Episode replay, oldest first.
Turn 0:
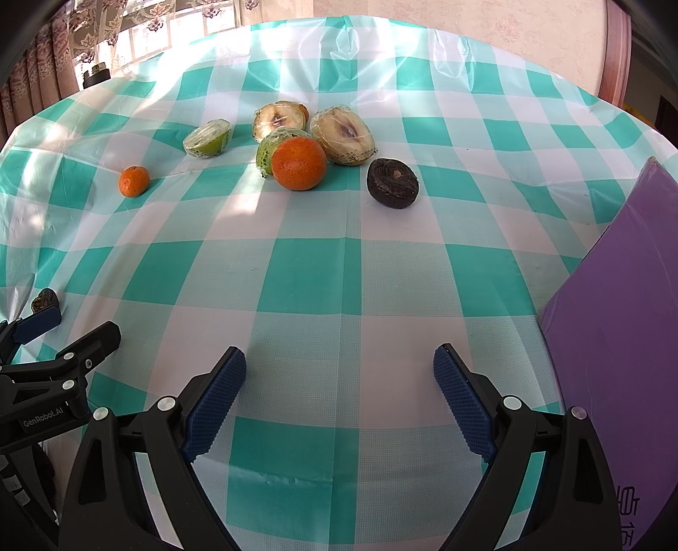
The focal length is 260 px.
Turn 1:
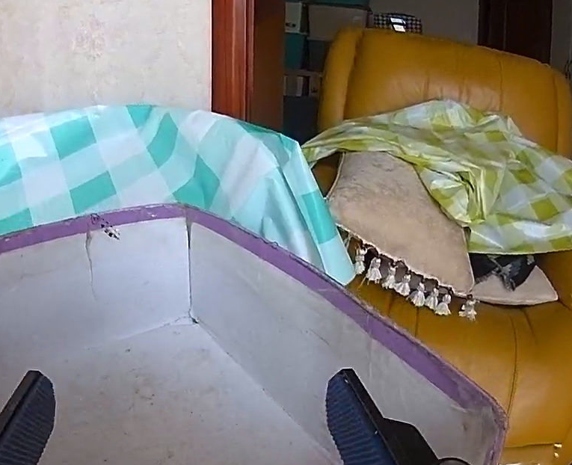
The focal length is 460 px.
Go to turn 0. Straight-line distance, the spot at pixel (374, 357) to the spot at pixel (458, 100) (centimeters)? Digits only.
35.9

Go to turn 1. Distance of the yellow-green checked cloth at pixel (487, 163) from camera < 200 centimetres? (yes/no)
Yes.

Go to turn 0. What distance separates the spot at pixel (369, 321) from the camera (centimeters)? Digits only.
13.2

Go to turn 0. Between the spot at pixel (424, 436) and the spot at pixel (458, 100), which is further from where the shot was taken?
spot at pixel (458, 100)

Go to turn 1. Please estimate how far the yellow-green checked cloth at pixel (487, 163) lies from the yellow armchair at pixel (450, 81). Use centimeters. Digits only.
39.9

